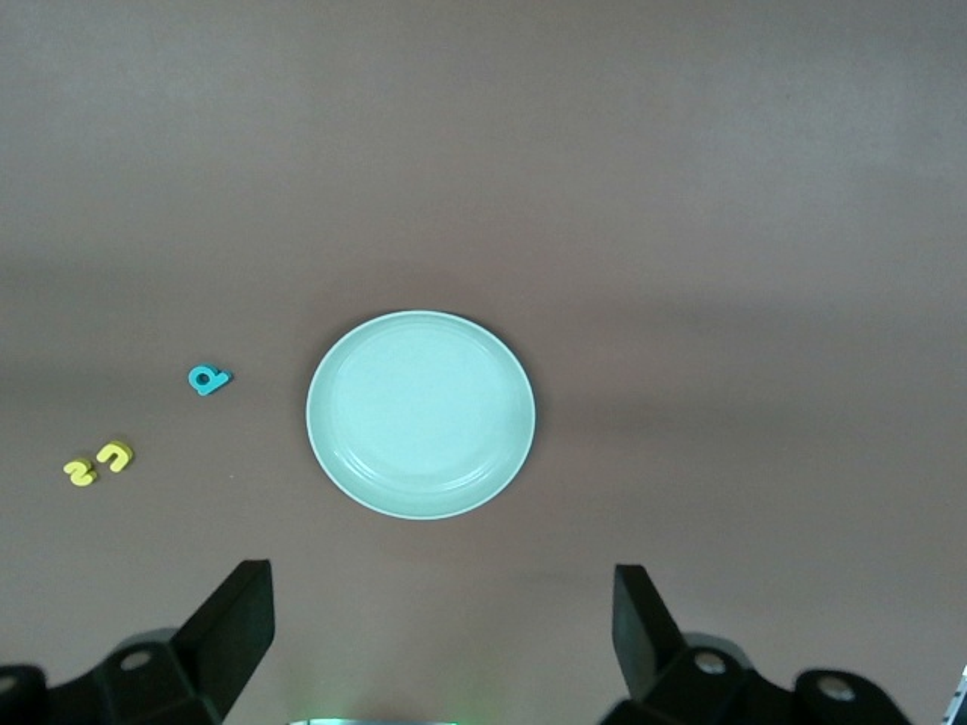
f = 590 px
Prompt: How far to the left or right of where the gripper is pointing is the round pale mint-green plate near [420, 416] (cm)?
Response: Around 4.6 centimeters left.

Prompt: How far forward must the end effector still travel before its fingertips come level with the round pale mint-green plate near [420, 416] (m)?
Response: Around 0.367 meters to go.

